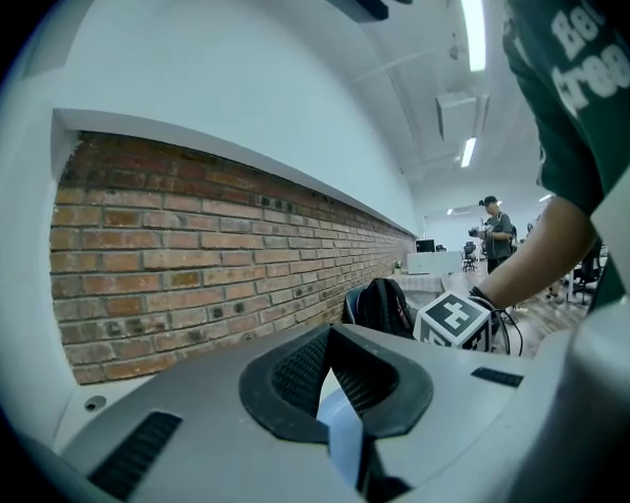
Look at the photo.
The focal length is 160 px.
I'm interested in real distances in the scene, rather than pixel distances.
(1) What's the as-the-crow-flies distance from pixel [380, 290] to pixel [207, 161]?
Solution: Best guess: 103.2 cm.
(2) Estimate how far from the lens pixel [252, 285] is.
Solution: It's roughly 56.6 cm from the lens.
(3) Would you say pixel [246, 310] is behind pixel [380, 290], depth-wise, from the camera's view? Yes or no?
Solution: no
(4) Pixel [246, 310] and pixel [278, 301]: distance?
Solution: Roughly 14.1 cm.
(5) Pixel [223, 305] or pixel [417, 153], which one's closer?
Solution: I'd say pixel [223, 305].
